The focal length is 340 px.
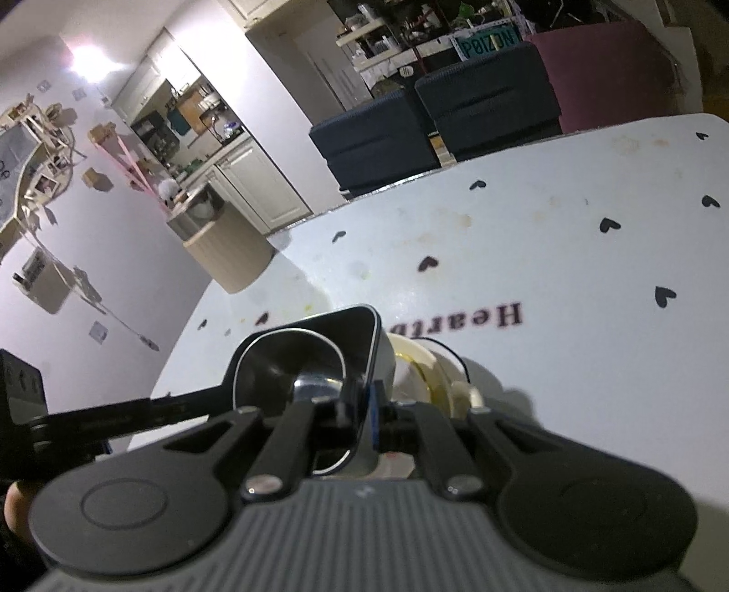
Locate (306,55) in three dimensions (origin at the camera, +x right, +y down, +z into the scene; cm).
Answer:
(-43.2, -171.4, 179.8)

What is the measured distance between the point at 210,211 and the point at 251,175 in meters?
2.026

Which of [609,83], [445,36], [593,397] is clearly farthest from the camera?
[445,36]

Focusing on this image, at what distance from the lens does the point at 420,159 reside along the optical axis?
2.799 ft

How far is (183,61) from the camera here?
151.0cm

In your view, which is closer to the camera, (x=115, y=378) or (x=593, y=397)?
(x=593, y=397)

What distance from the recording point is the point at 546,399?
0.810 ft

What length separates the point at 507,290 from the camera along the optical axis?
335 millimetres

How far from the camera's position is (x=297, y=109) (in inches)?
69.85

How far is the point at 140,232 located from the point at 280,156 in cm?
138.5

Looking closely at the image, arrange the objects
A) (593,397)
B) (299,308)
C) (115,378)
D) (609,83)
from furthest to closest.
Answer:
(609,83) → (115,378) → (299,308) → (593,397)

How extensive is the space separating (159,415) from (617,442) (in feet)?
1.063

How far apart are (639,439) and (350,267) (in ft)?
1.423

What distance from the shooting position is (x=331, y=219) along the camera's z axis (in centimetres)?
65.3

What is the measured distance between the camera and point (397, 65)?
1.515m

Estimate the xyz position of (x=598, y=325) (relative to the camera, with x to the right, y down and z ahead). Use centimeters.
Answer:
(20.4, 1.4, 25.7)

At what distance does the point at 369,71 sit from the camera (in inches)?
62.32

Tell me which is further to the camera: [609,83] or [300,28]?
[300,28]

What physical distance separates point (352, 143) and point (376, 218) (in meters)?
0.472

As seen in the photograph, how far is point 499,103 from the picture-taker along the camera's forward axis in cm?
72.2

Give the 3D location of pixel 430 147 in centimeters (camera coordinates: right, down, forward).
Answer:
(15.8, -42.7, 82.0)

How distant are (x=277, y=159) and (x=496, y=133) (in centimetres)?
174.0
